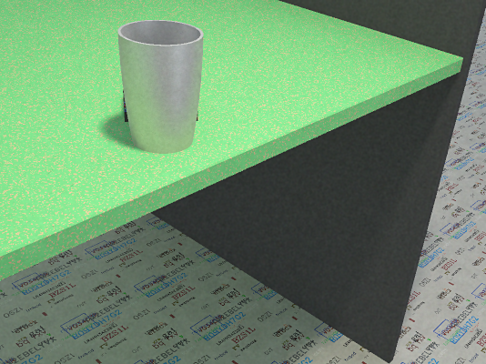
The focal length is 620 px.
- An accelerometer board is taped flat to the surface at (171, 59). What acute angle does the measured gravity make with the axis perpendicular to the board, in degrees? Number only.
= 89
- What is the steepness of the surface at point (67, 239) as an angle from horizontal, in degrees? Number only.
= 90
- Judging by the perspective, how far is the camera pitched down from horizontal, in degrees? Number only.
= 30
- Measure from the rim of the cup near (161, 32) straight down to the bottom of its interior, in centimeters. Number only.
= 13.4
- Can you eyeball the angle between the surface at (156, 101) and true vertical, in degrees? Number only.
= 5
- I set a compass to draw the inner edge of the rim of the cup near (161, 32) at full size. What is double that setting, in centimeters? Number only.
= 9.2
